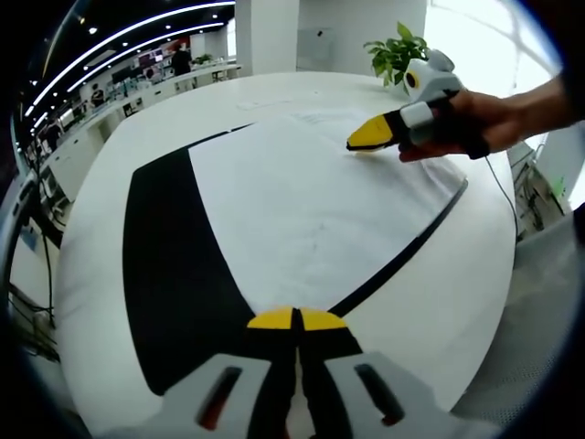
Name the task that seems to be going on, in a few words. Spreading or folding cloth
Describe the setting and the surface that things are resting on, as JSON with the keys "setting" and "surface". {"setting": "office-like room", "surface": "white table"}
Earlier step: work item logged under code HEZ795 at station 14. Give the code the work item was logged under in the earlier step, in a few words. HEZ795
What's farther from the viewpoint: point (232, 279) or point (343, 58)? Point (343, 58)
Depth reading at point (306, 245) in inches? 6.0 in
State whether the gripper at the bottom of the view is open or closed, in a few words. Closed, fingertips together
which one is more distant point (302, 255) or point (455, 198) Point (455, 198)
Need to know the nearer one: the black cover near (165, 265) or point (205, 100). The black cover near (165, 265)
